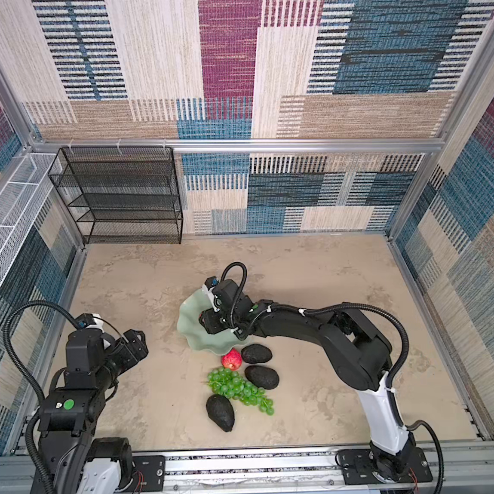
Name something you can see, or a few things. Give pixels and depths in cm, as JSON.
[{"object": "green fake grape bunch", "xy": [223, 380], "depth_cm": 86.0}, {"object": "aluminium front rail", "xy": [297, 482], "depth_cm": 73.9}, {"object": "black wire mesh shelf rack", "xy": [120, 194], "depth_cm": 112.7}]
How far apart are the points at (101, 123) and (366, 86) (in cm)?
72.6
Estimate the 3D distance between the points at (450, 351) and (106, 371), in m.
0.97
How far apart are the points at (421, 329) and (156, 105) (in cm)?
100.7
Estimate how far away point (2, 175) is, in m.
0.84
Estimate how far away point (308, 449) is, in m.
0.81
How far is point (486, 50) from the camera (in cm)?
78.3
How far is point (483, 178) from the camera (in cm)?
83.0
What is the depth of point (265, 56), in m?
0.80
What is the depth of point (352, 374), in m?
0.55
